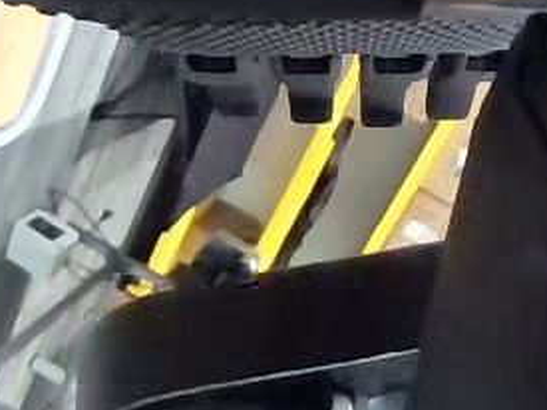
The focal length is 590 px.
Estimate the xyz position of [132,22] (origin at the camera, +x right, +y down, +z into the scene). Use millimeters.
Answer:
(-18, -24, 78)

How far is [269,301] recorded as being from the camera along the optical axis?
0.463ft

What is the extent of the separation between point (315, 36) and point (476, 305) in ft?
0.148

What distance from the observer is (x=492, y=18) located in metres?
0.070

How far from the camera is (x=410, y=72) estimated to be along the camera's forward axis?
127 millimetres

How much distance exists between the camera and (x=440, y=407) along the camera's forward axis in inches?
2.53

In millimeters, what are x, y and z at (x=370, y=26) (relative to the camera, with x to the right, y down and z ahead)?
(14, -25, 81)

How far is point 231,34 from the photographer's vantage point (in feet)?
0.276

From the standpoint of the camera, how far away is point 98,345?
143mm

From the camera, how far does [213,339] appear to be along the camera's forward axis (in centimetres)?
14.0

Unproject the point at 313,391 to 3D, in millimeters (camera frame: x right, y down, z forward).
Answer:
(10, 42, 138)

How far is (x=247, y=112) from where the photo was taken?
136mm

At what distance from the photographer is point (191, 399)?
13.7cm

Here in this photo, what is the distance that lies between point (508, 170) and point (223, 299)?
0.101 m
